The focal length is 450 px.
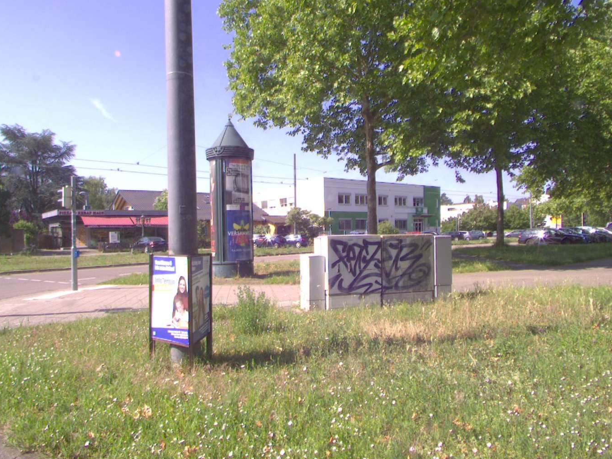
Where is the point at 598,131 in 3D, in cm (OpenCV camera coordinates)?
(1584, -509, 2472)

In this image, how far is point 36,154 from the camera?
66439 mm

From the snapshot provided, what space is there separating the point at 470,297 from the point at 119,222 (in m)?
42.5

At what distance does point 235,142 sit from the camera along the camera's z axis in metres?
15.5

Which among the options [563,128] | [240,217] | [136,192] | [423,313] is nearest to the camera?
[423,313]

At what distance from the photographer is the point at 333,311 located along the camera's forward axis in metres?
8.50

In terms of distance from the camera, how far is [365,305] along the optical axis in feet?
28.3

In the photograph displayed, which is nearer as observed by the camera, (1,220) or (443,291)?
(443,291)

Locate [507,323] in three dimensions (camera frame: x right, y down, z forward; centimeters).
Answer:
(308, 139, 690)

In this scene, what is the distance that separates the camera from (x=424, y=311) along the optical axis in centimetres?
767

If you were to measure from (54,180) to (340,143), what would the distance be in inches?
2393

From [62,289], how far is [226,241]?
5202mm

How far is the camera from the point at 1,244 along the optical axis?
4317 cm

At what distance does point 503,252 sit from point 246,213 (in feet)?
53.1

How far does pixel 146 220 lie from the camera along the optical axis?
46.1 m

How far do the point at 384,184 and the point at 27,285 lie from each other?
6554 centimetres

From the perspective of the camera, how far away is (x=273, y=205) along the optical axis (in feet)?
253

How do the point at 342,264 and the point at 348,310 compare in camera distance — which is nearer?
the point at 348,310

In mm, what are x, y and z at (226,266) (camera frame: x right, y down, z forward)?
(-2742, 1209, 15279)

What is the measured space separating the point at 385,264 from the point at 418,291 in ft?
2.94

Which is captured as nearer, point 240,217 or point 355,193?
point 240,217

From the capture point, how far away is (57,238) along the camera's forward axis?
46507 mm

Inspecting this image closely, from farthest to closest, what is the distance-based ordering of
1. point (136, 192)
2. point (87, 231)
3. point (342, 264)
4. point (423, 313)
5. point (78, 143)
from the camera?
point (78, 143) → point (136, 192) → point (87, 231) → point (342, 264) → point (423, 313)
